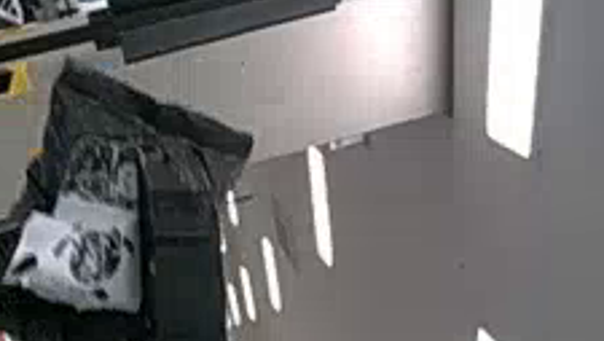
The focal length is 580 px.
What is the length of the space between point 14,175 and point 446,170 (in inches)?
84.35

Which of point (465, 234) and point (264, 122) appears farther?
point (465, 234)

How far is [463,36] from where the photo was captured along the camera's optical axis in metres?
2.740

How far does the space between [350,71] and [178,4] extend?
4.171 feet

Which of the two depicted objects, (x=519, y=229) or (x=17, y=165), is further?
(x=519, y=229)

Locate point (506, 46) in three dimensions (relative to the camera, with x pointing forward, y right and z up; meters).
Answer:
(2.457, 0.809, 0.503)

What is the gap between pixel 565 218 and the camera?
8.082ft

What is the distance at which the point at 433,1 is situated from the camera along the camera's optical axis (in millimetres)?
2701

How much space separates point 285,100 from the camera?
264.5cm

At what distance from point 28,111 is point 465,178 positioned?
6.886ft

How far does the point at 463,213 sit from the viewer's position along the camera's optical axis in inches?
124.32

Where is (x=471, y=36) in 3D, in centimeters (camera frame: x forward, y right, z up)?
(268.4, 73.9, 60.2)

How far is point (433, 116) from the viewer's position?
3188 millimetres

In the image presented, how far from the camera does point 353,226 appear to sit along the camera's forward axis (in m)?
4.693

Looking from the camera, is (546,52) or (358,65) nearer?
(546,52)

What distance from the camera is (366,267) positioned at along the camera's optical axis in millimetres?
4644

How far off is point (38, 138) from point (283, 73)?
1.093 metres
